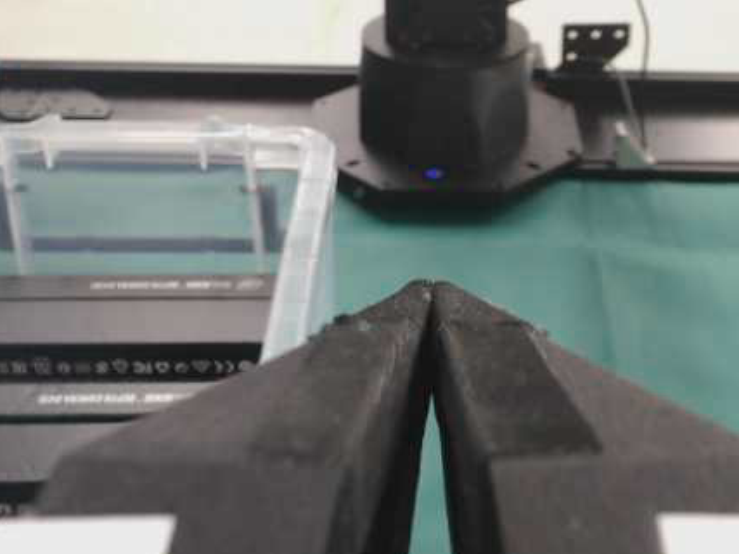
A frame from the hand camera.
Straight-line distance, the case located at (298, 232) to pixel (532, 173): 33.2 centimeters.
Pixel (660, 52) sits 239.7 centimeters from the camera.
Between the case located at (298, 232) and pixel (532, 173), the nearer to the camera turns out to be the case located at (298, 232).
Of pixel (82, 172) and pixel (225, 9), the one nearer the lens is pixel (82, 172).
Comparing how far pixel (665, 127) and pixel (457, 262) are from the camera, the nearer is pixel (457, 262).
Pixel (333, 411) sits 10.7 centimeters from the camera.
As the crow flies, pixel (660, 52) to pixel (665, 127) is 165.8 centimeters.
